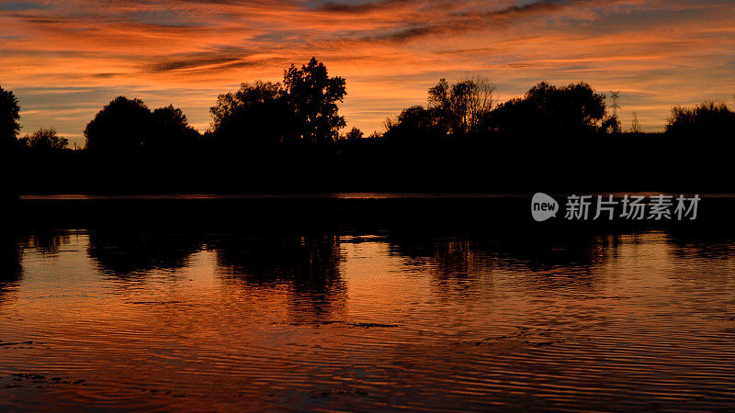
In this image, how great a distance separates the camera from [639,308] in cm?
1357

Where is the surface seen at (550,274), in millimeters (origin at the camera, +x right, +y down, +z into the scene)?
(3609, 1348, 18500)

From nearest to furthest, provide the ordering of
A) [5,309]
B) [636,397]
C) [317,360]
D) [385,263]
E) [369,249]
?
[636,397]
[317,360]
[5,309]
[385,263]
[369,249]

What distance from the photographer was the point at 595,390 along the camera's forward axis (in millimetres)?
8570

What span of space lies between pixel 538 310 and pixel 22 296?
8.41m

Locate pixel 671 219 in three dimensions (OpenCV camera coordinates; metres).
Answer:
(13.02, 0.57, 40.28)

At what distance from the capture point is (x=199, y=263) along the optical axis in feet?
70.0

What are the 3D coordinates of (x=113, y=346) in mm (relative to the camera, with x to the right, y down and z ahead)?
(-2963, 1634, 10961)

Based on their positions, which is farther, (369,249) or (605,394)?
(369,249)

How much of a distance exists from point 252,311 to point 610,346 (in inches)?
213

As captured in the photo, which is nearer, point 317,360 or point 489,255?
point 317,360

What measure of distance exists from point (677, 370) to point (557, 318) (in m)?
3.54

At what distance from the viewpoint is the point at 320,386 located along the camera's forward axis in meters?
8.85

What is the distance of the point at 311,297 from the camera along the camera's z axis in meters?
15.4

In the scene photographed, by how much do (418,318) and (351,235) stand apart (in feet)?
59.7

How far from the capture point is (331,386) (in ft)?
29.0

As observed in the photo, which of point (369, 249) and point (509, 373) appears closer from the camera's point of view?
point (509, 373)

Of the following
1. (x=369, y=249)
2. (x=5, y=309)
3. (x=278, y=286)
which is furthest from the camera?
(x=369, y=249)

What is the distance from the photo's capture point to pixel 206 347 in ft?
35.8

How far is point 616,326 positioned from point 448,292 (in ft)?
13.6

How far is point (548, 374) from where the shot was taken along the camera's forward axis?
925cm

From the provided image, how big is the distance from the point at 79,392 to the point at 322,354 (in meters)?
2.78

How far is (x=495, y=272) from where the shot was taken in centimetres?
1895
